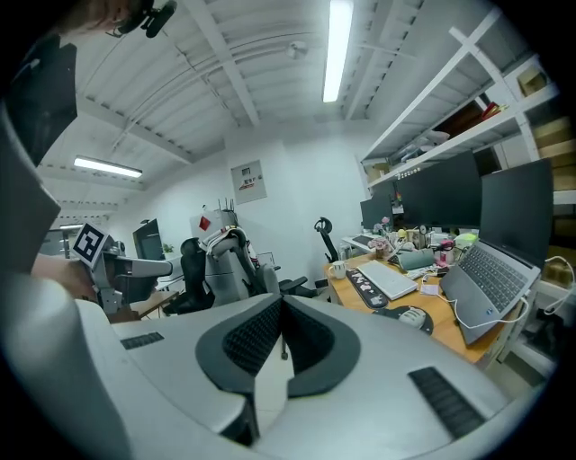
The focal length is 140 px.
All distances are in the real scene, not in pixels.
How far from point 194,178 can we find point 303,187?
6.537ft

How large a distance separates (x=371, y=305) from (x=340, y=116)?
2.798 m

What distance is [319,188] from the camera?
197.0 centimetres

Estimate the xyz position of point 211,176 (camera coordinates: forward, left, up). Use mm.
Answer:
(2138, 1296, 916)

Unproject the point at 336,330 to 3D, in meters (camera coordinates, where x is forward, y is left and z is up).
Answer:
(0.066, -0.031, -0.060)

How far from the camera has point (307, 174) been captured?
1970 mm

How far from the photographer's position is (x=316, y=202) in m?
1.982

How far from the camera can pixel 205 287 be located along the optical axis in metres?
1.379

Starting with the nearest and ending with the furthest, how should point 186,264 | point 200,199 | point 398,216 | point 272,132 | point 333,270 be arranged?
point 333,270 < point 186,264 < point 398,216 < point 272,132 < point 200,199

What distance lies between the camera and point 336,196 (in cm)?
196.1

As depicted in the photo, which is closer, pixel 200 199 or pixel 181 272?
pixel 181 272

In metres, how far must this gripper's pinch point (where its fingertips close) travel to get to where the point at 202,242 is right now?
1.062

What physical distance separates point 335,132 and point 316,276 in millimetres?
2412

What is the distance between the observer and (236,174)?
1891 millimetres

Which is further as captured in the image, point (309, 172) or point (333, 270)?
point (309, 172)

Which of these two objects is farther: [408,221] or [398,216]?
[398,216]

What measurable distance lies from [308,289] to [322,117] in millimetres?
2662

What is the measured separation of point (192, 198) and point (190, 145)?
0.958 metres

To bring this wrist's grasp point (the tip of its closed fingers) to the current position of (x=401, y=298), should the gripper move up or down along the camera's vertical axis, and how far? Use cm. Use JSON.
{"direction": "down", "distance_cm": 22.6}

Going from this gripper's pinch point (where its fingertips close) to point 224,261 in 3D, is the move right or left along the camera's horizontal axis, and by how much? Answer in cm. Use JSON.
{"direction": "left", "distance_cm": 76.4}

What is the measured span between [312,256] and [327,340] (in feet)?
6.729

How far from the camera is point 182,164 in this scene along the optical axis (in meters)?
2.192

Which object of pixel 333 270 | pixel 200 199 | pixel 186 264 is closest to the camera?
pixel 333 270

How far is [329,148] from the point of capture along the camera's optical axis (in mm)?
1937

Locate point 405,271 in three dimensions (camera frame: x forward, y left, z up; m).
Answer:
(0.551, -0.631, -0.228)

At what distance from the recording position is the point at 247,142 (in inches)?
73.01

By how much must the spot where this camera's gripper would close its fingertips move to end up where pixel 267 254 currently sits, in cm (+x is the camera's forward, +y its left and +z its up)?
(179.7, 23.3, -32.5)
